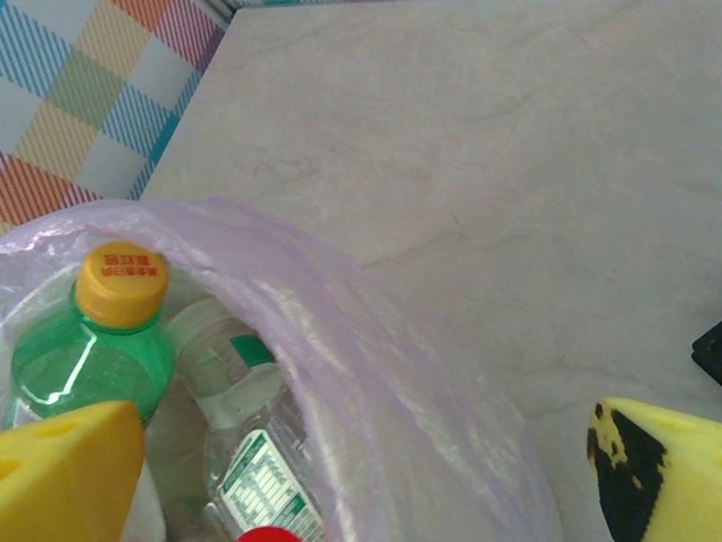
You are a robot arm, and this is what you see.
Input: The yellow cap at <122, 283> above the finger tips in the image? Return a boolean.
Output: True.
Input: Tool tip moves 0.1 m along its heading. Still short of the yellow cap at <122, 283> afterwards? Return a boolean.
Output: False
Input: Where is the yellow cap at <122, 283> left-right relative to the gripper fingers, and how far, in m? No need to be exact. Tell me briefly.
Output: Approximately 0.08 m left.
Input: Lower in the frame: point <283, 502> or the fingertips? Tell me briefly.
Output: In the frame, point <283, 502> appears lower than the fingertips.
